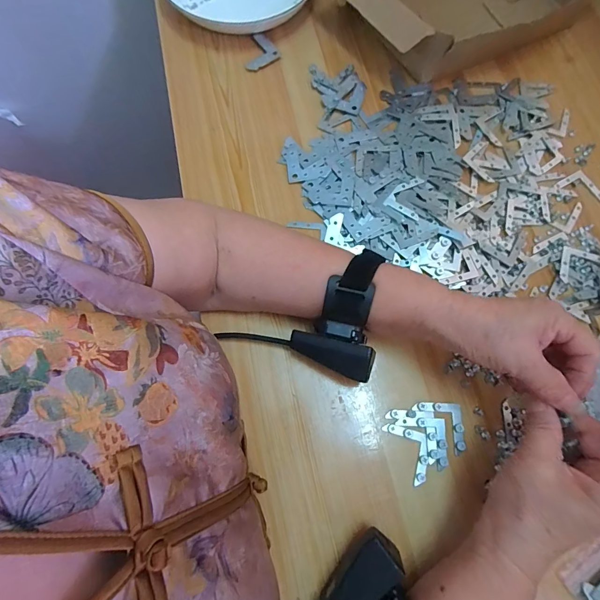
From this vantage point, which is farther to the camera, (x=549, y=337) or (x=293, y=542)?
(x=293, y=542)

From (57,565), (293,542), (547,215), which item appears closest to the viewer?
(57,565)

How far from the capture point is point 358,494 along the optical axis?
0.299 meters

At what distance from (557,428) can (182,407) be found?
249 millimetres

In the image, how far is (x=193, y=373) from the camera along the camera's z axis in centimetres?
20.6

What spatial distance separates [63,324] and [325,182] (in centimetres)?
29.8

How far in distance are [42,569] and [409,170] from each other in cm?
40.9

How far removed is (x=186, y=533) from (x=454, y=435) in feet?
0.765

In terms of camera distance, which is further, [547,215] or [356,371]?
[547,215]

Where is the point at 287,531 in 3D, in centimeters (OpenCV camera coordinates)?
(-1.0, 18.8, 29.4)

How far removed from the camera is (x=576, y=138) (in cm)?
41.7

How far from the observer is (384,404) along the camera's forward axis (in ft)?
1.058

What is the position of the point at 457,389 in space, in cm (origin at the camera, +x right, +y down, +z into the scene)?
(14.3, 8.1, 32.7)

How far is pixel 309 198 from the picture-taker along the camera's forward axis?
0.385 meters

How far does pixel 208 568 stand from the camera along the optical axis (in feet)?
0.593

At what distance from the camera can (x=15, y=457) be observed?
0.133 meters

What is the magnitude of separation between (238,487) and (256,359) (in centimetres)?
12.9

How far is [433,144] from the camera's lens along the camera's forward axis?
405mm

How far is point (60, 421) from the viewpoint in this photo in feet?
0.487

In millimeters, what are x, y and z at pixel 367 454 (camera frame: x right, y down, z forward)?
(58, 132, 310)

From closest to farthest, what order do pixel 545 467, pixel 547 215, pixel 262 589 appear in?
pixel 262 589 → pixel 545 467 → pixel 547 215

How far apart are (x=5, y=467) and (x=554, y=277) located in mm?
435

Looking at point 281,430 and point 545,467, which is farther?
point 281,430
